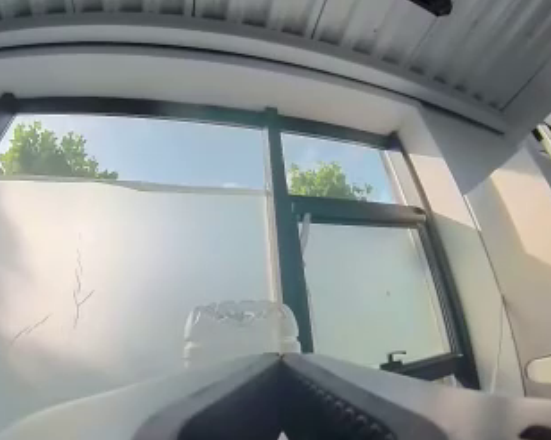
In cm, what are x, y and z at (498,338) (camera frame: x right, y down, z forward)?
(101.3, 53.7, 96.0)

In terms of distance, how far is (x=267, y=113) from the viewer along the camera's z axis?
1568 millimetres

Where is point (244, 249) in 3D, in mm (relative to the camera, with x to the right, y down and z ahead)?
(-139, 131, 1184)

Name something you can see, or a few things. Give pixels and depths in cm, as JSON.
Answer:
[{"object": "bottle", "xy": [238, 326], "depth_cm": 47.2}]

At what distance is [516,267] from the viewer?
0.940 metres

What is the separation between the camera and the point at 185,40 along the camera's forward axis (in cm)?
125.8

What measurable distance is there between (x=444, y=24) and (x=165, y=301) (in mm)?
2231

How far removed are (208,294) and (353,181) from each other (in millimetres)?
1065

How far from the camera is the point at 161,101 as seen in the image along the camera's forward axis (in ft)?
4.821

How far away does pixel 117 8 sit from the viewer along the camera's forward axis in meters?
1.185

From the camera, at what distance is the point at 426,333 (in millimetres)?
1150

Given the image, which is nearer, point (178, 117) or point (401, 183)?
point (178, 117)

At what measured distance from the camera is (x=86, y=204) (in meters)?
1.103

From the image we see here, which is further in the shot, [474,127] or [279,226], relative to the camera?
[474,127]

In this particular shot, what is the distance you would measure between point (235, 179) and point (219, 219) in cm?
24.7

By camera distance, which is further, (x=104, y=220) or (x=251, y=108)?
(x=251, y=108)

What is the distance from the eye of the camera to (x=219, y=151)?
143.3cm

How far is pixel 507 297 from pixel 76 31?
250.9cm
